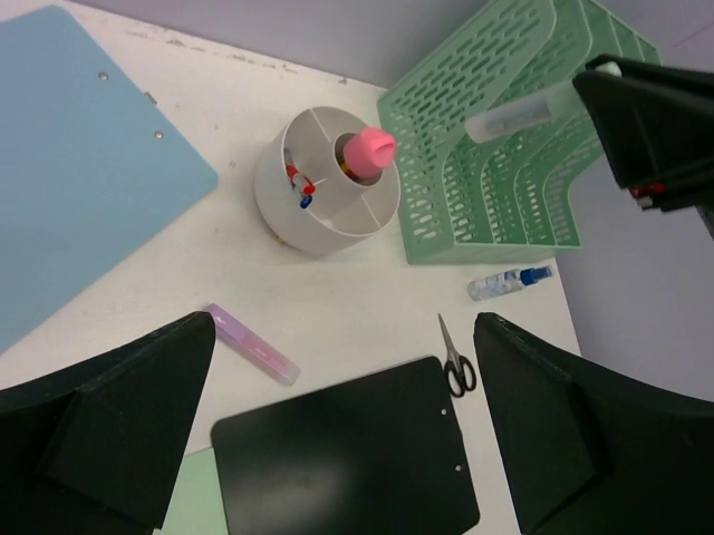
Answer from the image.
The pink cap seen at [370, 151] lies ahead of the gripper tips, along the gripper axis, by 25.9 centimetres.
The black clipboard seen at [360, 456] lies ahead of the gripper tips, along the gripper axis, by 6.6 centimetres.
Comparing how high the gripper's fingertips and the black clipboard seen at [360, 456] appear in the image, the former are higher.
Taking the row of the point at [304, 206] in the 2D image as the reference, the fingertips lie below it.
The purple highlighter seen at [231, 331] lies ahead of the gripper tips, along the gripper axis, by 14.4 centimetres.
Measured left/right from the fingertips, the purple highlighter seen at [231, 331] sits 12.0 centimetres left.
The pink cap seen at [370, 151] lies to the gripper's right.
